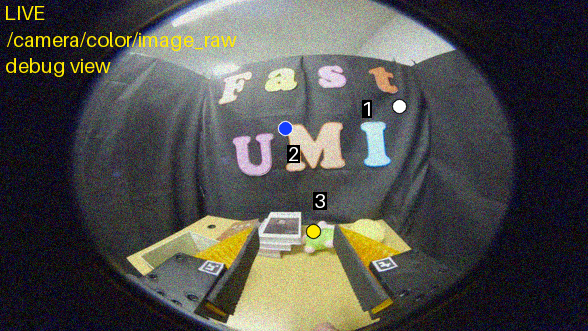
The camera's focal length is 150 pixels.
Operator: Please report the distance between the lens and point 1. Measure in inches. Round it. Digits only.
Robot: 29
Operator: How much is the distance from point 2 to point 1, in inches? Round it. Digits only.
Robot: 32
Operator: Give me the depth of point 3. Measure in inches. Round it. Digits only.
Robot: 22
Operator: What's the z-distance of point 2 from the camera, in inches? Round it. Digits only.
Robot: 36
